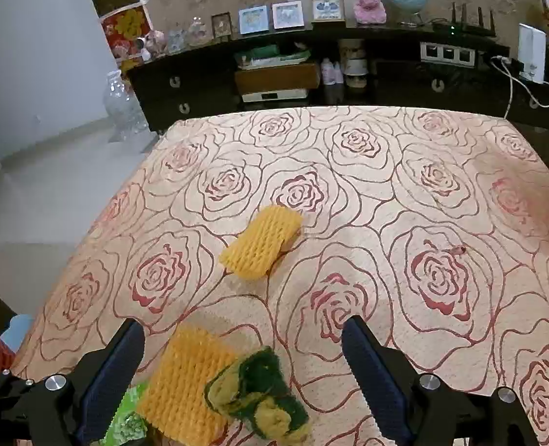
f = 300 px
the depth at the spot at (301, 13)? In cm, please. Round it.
99 centimeters.

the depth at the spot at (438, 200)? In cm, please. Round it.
29 centimeters.

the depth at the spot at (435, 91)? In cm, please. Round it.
96 centimeters.

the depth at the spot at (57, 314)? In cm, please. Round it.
25 centimeters.

